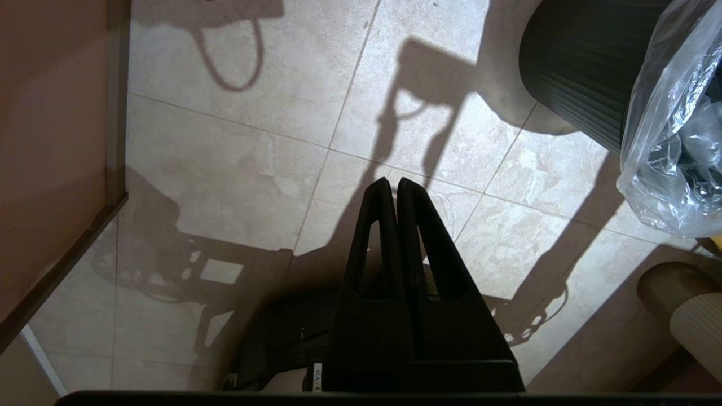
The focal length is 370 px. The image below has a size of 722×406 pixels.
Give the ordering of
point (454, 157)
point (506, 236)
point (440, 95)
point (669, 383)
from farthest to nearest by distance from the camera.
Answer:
point (669, 383) > point (506, 236) > point (454, 157) > point (440, 95)

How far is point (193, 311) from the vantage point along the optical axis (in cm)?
75.9

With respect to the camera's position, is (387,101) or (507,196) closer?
(387,101)

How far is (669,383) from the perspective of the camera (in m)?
1.03

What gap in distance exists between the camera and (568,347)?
38.83 inches

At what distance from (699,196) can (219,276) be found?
734 mm

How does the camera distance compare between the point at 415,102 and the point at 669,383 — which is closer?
the point at 415,102

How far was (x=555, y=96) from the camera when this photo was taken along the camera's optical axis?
49.5 centimetres

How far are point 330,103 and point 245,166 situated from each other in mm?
175

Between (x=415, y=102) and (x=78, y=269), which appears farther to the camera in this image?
(x=78, y=269)

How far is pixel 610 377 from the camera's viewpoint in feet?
3.60

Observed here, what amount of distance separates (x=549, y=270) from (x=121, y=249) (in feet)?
2.88

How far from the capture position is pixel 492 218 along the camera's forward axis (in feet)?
2.37

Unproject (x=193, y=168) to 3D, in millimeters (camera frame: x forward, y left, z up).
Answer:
(598, 271, 62)

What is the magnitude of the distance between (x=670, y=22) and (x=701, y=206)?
206 mm

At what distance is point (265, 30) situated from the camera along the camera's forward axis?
507 millimetres

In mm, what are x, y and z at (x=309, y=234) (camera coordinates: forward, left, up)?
(694, 93, -54)

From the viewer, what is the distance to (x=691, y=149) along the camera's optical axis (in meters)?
0.42

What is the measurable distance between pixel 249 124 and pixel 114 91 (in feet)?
0.58

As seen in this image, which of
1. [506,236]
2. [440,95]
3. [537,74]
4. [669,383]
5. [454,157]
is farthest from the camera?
[669,383]

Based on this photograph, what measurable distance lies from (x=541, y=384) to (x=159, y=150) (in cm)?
116.0

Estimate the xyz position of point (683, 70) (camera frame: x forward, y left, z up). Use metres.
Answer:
(0.276, -0.248, 0.103)

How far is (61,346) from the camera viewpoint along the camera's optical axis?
76.6 centimetres
